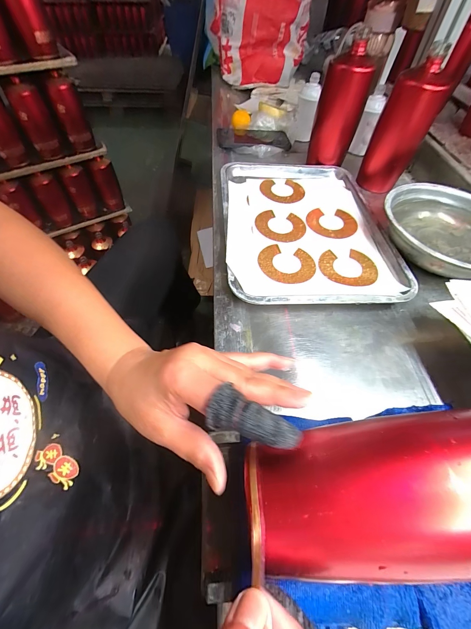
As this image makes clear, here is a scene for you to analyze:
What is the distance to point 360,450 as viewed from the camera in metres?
0.166

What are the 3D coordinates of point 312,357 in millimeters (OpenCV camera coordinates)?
(90, 50, 318)

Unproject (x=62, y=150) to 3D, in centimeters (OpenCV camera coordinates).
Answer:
(-53.7, -50.7, 84.7)

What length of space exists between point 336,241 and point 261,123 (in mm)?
416

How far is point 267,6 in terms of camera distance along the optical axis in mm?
694

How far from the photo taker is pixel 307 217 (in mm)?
475

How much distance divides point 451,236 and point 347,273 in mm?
205

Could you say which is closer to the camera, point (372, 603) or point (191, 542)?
point (372, 603)

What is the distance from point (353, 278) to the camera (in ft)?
1.282

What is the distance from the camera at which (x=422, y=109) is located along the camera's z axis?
0.437 metres

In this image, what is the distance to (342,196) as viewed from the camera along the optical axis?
0.510 metres

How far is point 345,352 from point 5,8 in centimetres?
104.9

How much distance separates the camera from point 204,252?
135.4cm

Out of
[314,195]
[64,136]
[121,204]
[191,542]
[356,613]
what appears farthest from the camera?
[121,204]

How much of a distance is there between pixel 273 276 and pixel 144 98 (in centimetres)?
267.9

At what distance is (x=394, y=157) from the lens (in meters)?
0.510

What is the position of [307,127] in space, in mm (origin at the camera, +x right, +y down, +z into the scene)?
(169, -439, 641)

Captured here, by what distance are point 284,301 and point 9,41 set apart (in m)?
0.950

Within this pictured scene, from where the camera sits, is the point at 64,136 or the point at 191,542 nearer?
the point at 191,542

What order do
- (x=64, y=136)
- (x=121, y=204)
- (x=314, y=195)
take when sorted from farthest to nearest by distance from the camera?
(x=121, y=204)
(x=64, y=136)
(x=314, y=195)

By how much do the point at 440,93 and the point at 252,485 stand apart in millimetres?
609

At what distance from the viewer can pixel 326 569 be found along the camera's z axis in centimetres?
15.0

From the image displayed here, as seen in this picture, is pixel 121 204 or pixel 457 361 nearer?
pixel 457 361
